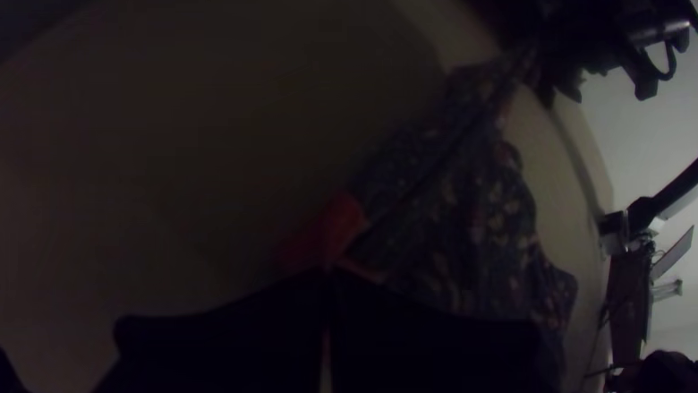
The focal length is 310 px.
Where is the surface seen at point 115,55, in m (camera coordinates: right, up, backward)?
(-0.143, 0.088, -0.136)

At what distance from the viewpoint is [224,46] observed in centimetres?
17.5

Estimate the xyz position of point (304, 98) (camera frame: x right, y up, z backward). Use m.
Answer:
(-0.029, 0.065, -0.196)

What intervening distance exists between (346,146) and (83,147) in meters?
0.165

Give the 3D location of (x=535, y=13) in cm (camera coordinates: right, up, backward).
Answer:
(27.6, 26.0, -32.8)

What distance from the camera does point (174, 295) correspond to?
0.433 feet

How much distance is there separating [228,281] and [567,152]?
54.4 centimetres

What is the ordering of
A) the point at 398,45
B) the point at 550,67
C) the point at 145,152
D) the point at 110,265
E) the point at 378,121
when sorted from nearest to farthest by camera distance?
the point at 110,265, the point at 145,152, the point at 378,121, the point at 398,45, the point at 550,67

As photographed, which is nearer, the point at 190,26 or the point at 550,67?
the point at 190,26

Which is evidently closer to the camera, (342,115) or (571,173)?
(342,115)

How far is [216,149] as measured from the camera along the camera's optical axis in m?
0.160

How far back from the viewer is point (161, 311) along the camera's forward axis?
0.127 meters

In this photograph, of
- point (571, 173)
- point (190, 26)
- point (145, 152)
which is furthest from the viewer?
point (571, 173)

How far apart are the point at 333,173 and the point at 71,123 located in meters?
0.166

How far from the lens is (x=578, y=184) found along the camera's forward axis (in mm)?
435

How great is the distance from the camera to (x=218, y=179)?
0.157 metres

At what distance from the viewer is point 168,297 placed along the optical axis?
0.428 ft

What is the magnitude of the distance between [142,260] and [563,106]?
68.5 cm

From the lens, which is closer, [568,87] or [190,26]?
[190,26]

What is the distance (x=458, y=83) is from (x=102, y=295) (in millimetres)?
319

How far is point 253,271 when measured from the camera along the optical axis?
156 millimetres

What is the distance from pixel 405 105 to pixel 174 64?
6.94 inches

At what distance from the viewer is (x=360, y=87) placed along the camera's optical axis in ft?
0.731
